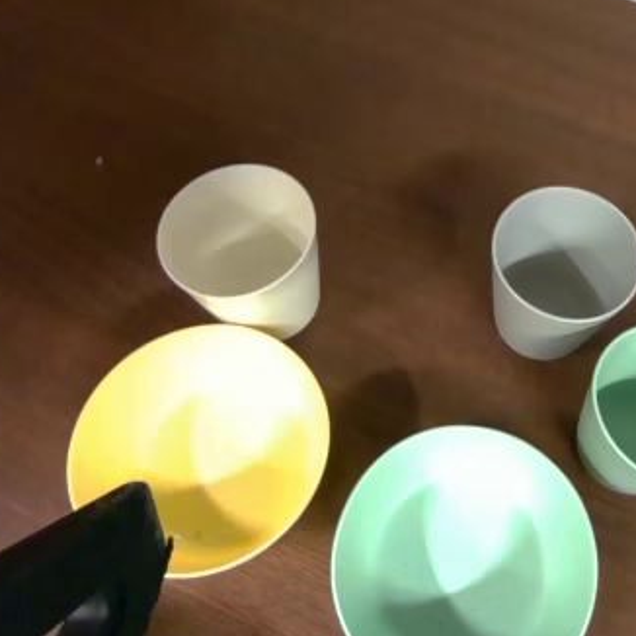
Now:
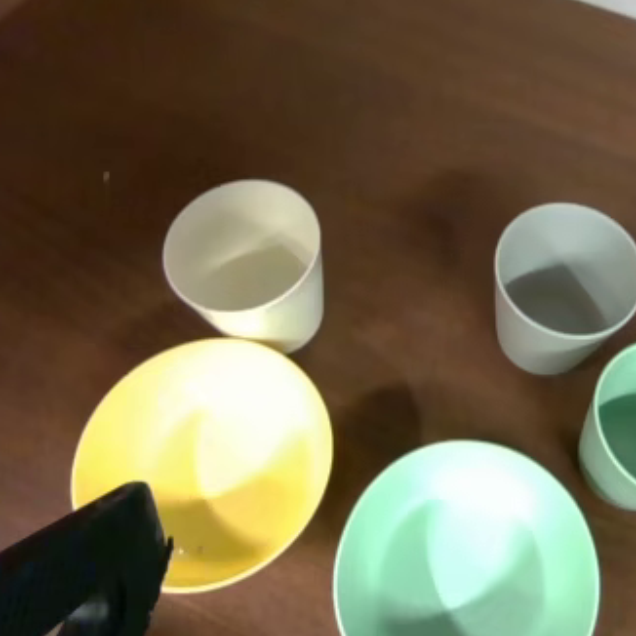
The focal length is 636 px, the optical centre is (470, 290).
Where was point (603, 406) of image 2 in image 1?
[601, 391]
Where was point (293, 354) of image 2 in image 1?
[289, 339]
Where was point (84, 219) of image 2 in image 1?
[78, 205]
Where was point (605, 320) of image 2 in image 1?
[603, 305]
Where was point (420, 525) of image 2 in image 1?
[418, 511]
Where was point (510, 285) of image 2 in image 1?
[507, 270]
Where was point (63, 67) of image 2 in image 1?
[54, 51]
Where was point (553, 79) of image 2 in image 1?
[550, 62]
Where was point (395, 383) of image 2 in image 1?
[392, 368]
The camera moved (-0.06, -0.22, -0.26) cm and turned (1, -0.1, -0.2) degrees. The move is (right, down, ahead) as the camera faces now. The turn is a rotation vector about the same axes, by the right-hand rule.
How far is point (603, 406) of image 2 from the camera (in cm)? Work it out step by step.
In image 1: (601, 391)
Lens distortion: small
With the camera's turn undone = (601, 391) rotated by (-1, 0.1, 0.2) degrees = (602, 403)
Disparity in y = 403 − 406 = -3 px, too small to triangulate
Estimated depth ≈ 36.0 cm
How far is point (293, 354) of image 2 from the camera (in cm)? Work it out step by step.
In image 1: (289, 339)
Lens distortion: small
With the camera's turn undone = (289, 339) rotated by (-1, 0.1, 0.2) degrees = (290, 350)
Disparity in y = 350 − 354 = -4 px, too small to triangulate
Estimated depth ≈ 38.1 cm
